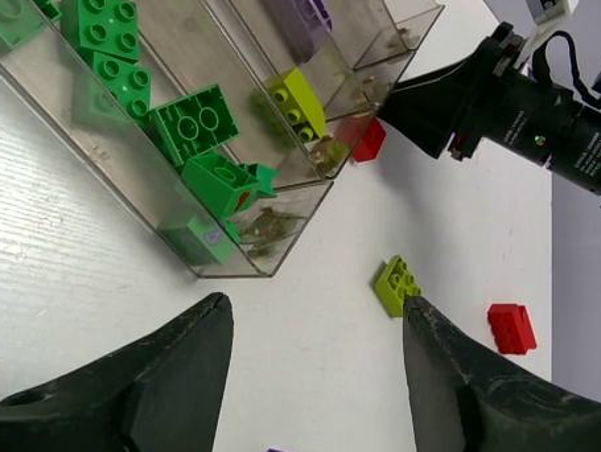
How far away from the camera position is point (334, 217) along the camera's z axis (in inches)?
16.62

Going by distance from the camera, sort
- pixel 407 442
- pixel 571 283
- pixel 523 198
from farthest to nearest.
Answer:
pixel 571 283 → pixel 523 198 → pixel 407 442

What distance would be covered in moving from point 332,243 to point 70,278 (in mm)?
206

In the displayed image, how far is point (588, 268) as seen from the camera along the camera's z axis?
80.5 centimetres

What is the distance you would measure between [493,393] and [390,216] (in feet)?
1.344

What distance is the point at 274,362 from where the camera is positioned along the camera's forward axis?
359mm

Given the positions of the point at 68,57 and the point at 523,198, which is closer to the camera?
the point at 68,57

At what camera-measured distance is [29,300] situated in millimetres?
253

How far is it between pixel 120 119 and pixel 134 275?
0.095m

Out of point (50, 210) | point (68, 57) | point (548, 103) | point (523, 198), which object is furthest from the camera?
point (523, 198)

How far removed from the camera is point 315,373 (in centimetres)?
38.7

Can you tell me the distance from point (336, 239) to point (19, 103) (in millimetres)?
240

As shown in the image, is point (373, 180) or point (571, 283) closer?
point (373, 180)

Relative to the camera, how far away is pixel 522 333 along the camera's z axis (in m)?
0.600

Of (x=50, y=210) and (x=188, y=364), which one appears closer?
(x=188, y=364)

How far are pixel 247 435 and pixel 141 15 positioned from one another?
0.263 m

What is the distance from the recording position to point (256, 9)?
0.380 m

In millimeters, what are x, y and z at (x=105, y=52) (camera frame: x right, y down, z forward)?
(-99, -88, 272)

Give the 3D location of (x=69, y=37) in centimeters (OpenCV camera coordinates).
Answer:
(-11.6, -9.5, 27.2)

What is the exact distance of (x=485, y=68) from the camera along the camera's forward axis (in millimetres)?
374

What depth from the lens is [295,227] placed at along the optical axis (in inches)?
11.78

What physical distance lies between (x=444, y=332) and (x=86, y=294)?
0.218m

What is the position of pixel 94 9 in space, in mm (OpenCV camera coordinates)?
(-102, -107, 269)
